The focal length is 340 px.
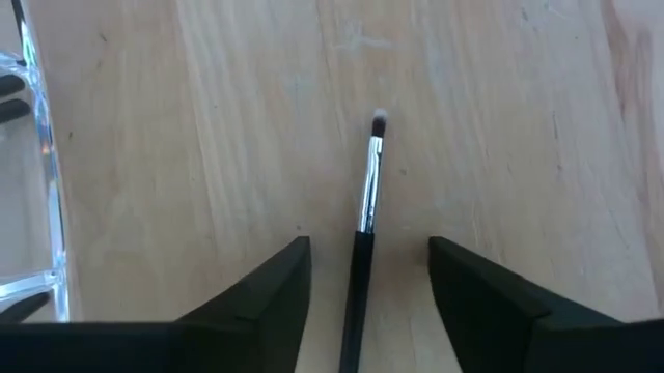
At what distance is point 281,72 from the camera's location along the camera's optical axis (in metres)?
0.085

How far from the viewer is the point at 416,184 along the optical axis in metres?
0.087

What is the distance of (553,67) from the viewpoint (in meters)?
0.085

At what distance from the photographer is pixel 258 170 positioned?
8.7cm

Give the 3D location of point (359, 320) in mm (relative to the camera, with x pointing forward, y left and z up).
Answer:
(90, -7, -35)

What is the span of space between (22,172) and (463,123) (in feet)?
0.369

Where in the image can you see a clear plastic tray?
[42, 155]

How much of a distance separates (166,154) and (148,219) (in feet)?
0.055

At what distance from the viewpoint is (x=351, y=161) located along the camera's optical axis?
0.285 ft

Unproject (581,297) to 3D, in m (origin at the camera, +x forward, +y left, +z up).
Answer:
(0.090, -0.067, -0.029)

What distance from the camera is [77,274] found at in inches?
3.41

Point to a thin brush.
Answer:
(365, 207)

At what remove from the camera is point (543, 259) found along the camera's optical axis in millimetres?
89

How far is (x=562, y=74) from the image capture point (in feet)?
0.279

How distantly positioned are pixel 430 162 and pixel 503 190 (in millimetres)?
21

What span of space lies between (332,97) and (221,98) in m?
0.028
